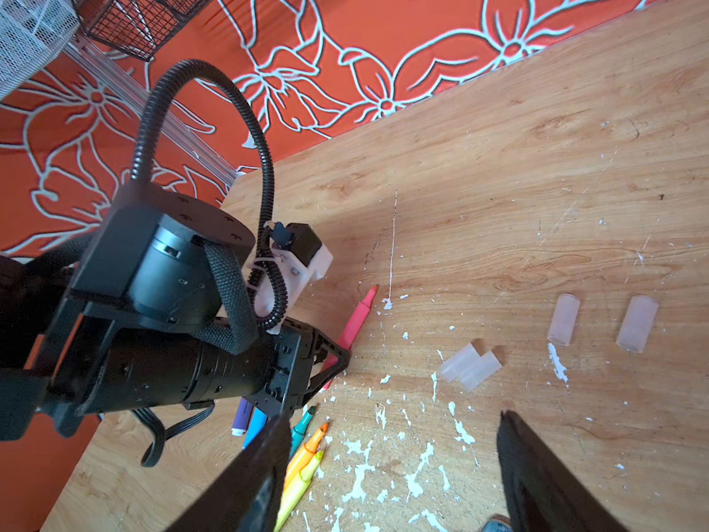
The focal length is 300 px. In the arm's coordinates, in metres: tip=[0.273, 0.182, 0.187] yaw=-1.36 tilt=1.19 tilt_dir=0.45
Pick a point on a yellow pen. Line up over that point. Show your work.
Yellow pen: pixel (294, 490)
Spot straight below the gripper: (515, 468)
Error right in the image: about -0.196 m
Error up in the image: about -0.007 m
Image right, in the arm's axes = (cos(yaw), sin(yaw)) = (cos(-1.36), sin(-1.36)) = (0.209, -0.978)
Image up, in the arm's axes = (-sin(yaw), cos(yaw)) = (0.978, 0.209)
Move = error right * image right + error up * image up = -0.196 * (0.209, -0.978) + (-0.007) * (0.978, 0.209) = (-0.048, 0.190) m
New position = tip + move = (0.273, 0.182) + (-0.048, 0.190) = (0.225, 0.372) m
Distance to move = sqrt((-0.048)^2 + 0.190^2) = 0.196 m
Lined up to begin with (within 0.02 m)? 0.196 >= 0.02, so no
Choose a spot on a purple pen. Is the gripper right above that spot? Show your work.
Purple pen: pixel (243, 412)
Spot straight below the gripper: (515, 468)
Error right in the image: about -0.295 m
Error up in the image: about 0.065 m
Image right, in the arm's axes = (cos(yaw), sin(yaw)) = (cos(-1.36), sin(-1.36)) = (0.209, -0.978)
Image up, in the arm's axes = (-sin(yaw), cos(yaw)) = (0.978, 0.209)
Move = error right * image right + error up * image up = -0.295 * (0.209, -0.978) + 0.065 * (0.978, 0.209) = (0.002, 0.302) m
New position = tip + move = (0.273, 0.182) + (0.002, 0.302) = (0.275, 0.484) m
Distance to move = sqrt(0.002^2 + 0.302^2) = 0.302 m
Lined up (within 0.02 m)? 0.302 >= 0.02, so no
